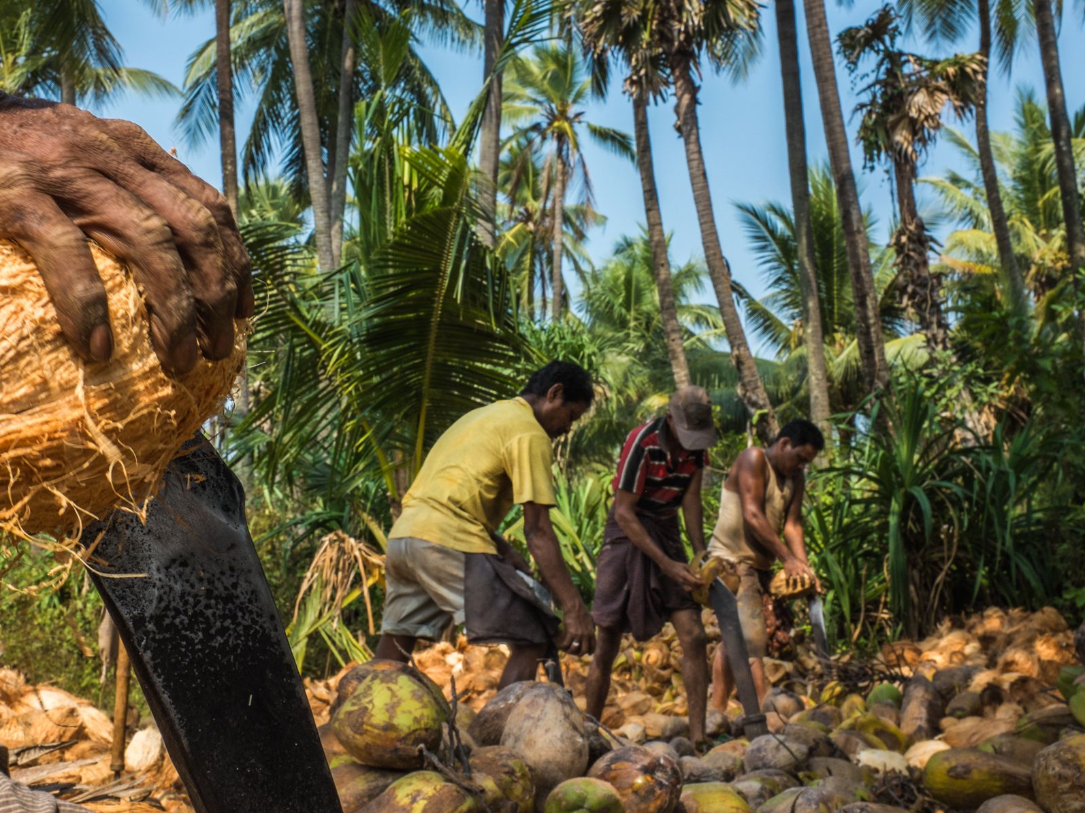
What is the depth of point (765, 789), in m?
3.20
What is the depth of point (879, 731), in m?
4.27
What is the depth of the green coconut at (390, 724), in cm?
249.2
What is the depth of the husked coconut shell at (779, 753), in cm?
362.1
